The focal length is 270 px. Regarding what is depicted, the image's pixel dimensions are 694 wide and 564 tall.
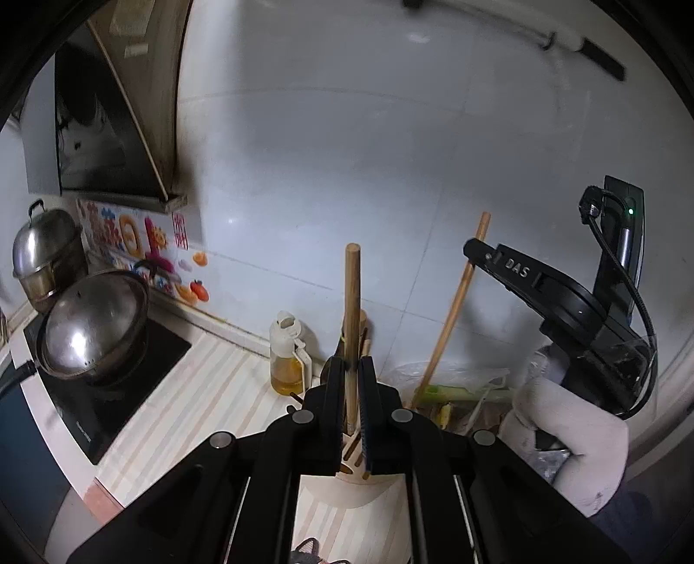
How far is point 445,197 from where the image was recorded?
0.294 meters

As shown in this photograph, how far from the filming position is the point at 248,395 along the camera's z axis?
49.2 cm

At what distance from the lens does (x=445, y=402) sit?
1.328 feet

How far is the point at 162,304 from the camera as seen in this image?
24.48 inches

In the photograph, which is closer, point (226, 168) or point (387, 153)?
point (387, 153)

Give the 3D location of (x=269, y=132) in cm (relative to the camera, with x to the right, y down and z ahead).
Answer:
(-10.8, -22.2, 30.4)

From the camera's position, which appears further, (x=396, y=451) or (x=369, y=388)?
(x=369, y=388)

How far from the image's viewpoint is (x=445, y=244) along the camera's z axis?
0.328 meters

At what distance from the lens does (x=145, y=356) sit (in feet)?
1.615

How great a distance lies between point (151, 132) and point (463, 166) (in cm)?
45.9

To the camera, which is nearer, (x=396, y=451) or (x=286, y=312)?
(x=396, y=451)

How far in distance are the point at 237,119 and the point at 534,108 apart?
39.1cm

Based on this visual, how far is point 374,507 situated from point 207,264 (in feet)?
1.834

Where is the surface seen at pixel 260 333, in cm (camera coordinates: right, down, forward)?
(-19.4, 8.5, 55.4)

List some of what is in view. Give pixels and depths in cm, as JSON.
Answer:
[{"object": "decal", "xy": [126, 237], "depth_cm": 54.4}, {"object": "small white sticker", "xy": [179, 230], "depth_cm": 46.1}]

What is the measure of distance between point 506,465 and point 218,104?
474mm

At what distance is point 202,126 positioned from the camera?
1.039 ft

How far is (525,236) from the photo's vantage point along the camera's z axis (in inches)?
11.12
